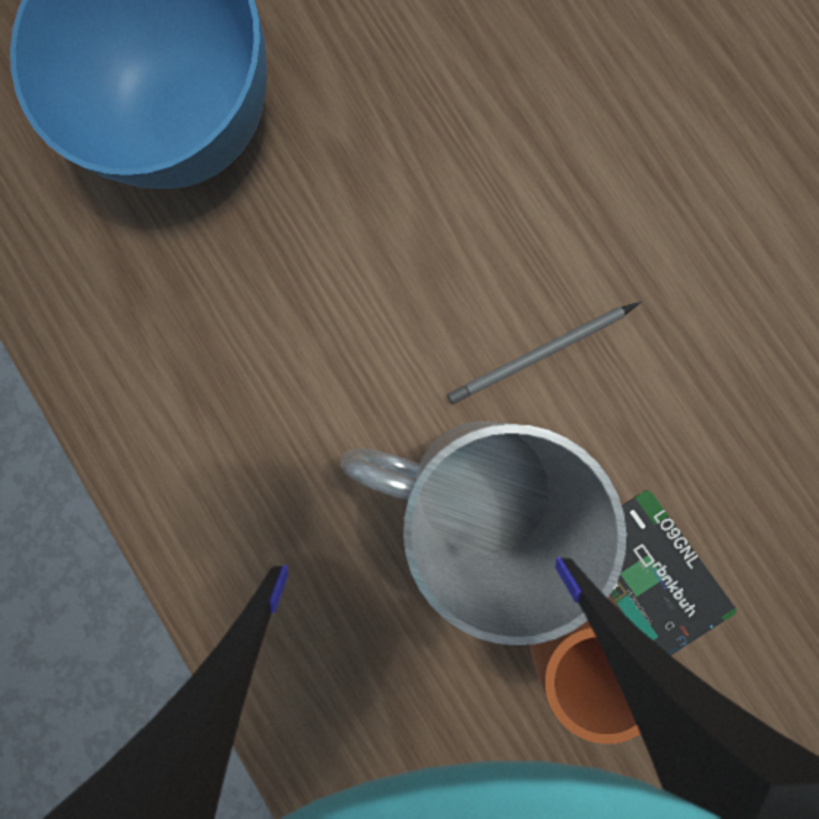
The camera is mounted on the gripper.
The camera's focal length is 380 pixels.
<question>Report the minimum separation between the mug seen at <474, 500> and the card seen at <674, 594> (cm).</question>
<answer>2.0</answer>
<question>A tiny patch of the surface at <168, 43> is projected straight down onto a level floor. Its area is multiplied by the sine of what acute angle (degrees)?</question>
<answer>52</answer>
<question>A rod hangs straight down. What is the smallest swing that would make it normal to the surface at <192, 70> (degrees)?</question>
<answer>7</answer>
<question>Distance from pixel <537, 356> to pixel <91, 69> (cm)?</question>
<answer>31.6</answer>
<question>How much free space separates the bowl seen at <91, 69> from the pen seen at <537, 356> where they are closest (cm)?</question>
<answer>17.8</answer>
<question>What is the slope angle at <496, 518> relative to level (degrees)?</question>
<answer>0</answer>
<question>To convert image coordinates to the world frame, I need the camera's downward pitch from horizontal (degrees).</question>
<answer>86</answer>
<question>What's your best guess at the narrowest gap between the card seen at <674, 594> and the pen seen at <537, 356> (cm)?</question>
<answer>9.6</answer>
